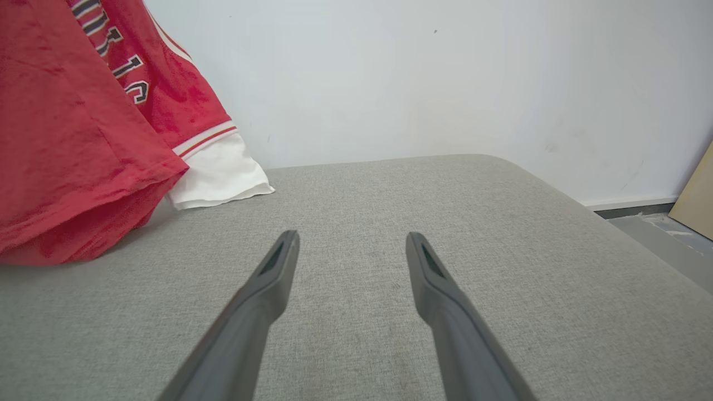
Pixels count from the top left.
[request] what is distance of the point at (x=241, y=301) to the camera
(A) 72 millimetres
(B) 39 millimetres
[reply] (A) 72 millimetres
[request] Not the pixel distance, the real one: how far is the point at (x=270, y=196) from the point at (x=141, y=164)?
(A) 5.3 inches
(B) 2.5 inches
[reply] (A) 5.3 inches
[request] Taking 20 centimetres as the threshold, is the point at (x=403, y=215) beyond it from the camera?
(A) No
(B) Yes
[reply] (B) Yes
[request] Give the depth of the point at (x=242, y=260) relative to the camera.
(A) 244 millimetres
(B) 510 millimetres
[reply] (A) 244 millimetres
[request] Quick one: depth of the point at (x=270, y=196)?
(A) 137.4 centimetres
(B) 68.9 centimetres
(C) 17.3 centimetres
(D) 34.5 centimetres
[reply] (D) 34.5 centimetres
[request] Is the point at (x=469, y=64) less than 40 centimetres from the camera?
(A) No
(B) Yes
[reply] (A) No
